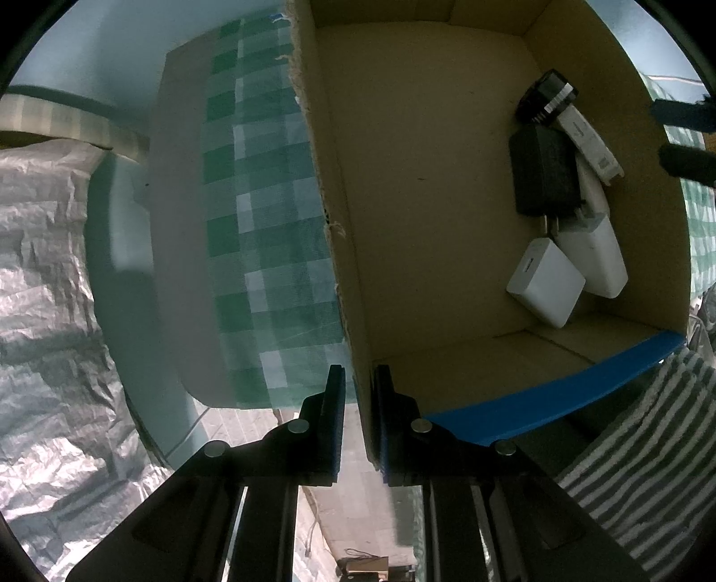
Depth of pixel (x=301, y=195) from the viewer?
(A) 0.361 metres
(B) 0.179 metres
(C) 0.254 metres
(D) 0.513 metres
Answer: B
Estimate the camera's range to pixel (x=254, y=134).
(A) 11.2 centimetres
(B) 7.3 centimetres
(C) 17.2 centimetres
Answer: C
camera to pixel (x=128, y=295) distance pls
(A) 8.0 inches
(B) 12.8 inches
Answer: B
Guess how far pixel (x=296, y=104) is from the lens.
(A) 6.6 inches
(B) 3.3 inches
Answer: A
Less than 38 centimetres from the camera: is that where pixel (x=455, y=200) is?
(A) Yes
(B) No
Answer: A
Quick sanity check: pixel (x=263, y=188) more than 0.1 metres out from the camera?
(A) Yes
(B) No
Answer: A
